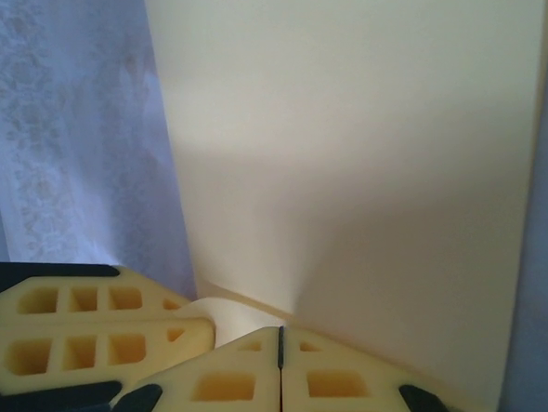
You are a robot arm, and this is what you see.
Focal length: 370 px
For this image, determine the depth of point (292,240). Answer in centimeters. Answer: 9.1 cm.
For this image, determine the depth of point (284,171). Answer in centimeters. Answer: 8.8 cm.
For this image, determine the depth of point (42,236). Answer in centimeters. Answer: 32.5 cm.
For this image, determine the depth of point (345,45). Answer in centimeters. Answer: 6.9 cm.
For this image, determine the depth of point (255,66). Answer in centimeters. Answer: 8.8 cm.
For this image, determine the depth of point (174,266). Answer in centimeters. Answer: 14.3 cm.
